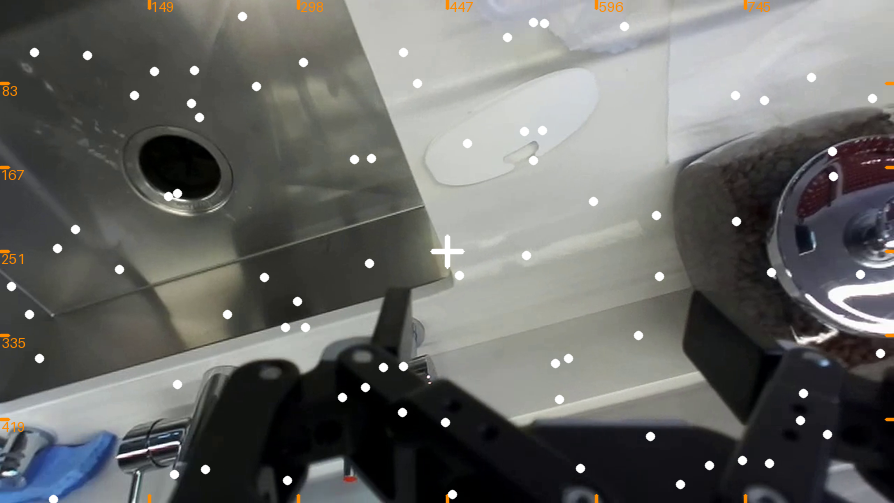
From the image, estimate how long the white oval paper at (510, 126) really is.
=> I'd guess 0.149 metres.
